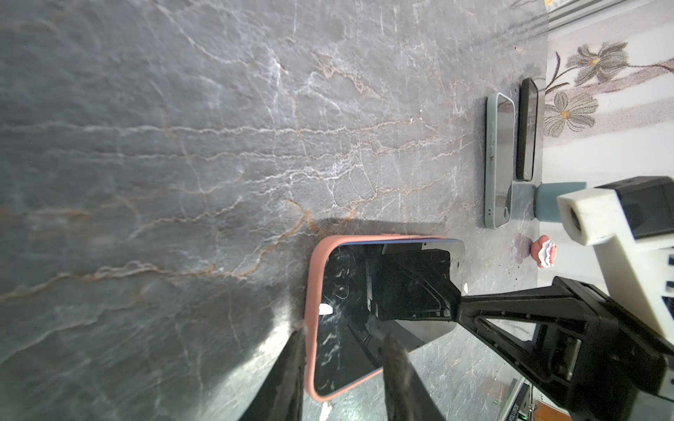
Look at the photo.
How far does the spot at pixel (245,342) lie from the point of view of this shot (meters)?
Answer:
I'd estimate 0.097 meters.
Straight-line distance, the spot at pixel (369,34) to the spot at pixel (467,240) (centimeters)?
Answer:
Best guess: 20.5 centimeters.
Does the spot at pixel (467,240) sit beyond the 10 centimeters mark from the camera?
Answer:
Yes
